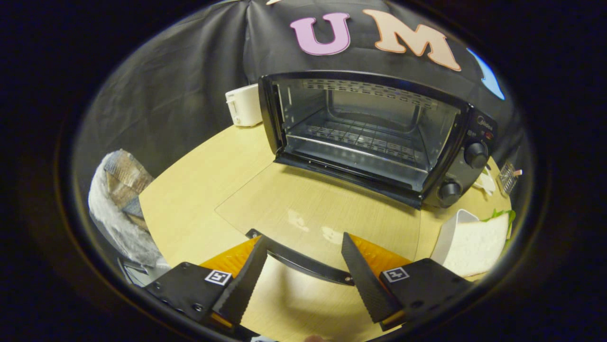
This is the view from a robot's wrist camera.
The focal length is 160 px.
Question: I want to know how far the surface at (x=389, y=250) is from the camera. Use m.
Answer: 0.167 m.

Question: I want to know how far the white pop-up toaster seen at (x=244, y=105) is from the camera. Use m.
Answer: 0.420 m.

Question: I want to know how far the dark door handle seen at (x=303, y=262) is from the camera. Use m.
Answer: 0.163 m.

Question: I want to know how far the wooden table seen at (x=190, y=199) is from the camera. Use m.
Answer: 0.271 m.

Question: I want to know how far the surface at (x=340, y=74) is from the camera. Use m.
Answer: 0.137 m.

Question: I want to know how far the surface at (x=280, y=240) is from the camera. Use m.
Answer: 0.199 m.

